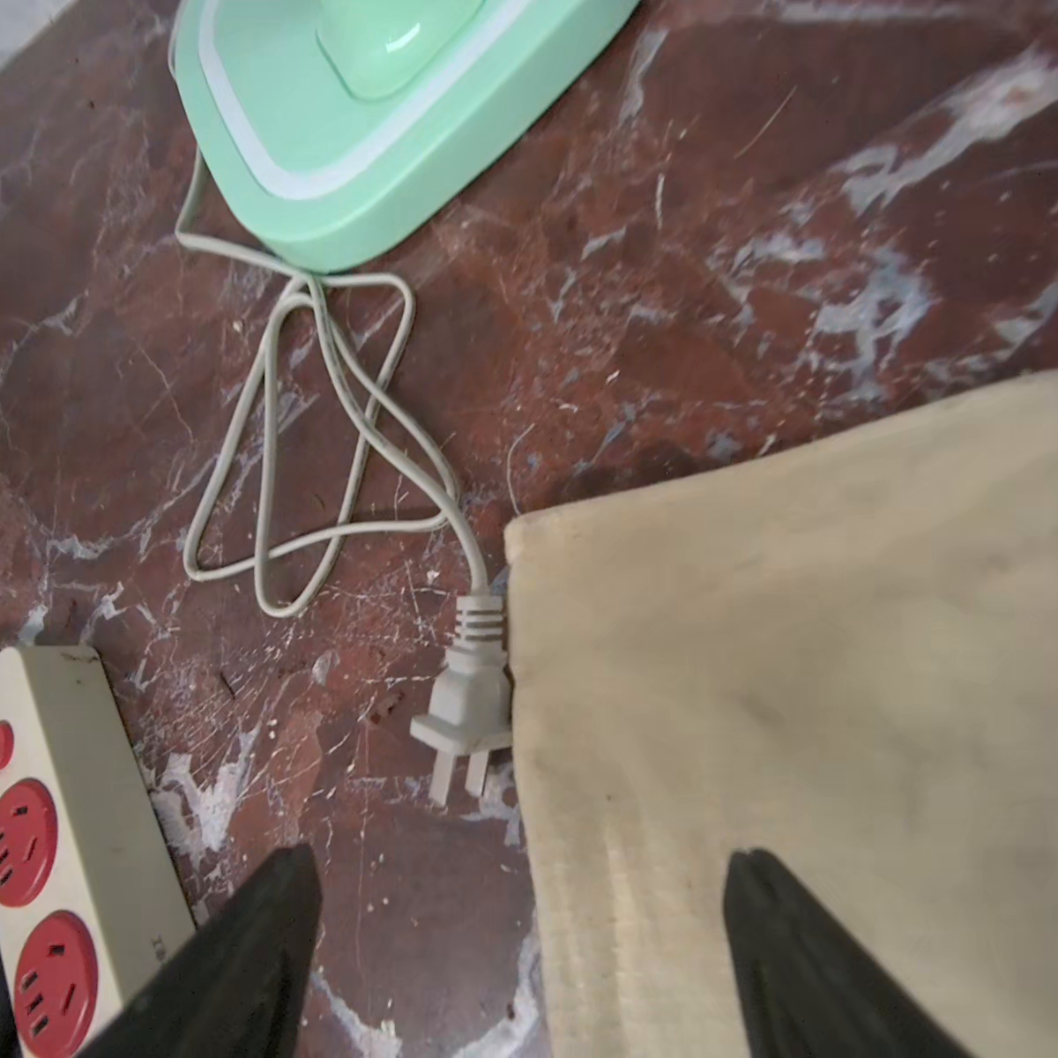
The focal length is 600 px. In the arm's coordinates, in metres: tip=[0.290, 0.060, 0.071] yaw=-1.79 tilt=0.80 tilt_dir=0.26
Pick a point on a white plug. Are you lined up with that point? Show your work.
White plug: pixel (464, 706)
Spot straight below the gripper: (619, 807)
Gap right in the picture: about -0.036 m
Gap up in the picture: about 0.022 m
Picture right, in the arm's axes = (cos(yaw), sin(yaw)) = (cos(-1.79), sin(-1.79)) = (-0.217, -0.976)
Picture up, in the arm's axes = (-sin(yaw), cos(yaw)) = (0.976, -0.217)
Move = gap right * picture right + gap up * picture up = -0.036 * (-0.217, -0.976) + 0.022 * (0.976, -0.217) = (0.029, 0.030) m
Goal = tip + move = (0.290, 0.060) + (0.029, 0.030) = (0.319, 0.090) m
Length of the move = sqrt(0.029^2 + 0.030^2) = 0.042 m
Lined up (within 0.02 m)? 0.042 >= 0.02, so no
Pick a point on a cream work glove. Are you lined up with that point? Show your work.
Cream work glove: pixel (882, 687)
Spot straight below the gripper: (619, 807)
Gap right in the picture: about 0.058 m
Gap up in the picture: about 0.028 m
Picture right, in the arm's axes = (cos(yaw), sin(yaw)) = (cos(-1.79), sin(-1.79)) = (-0.217, -0.976)
Picture up, in the arm's axes = (-sin(yaw), cos(yaw)) = (0.976, -0.217)
Move = gap right * picture right + gap up * picture up = 0.058 * (-0.217, -0.976) + 0.028 * (0.976, -0.217) = (0.015, -0.063) m
Goal = tip + move = (0.290, 0.060) + (0.015, -0.063) = (0.305, -0.003) m
Length of the move = sqrt(0.015^2 + (-0.063)^2) = 0.065 m
Lined up (within 0.02 m)? 0.065 >= 0.02, so no
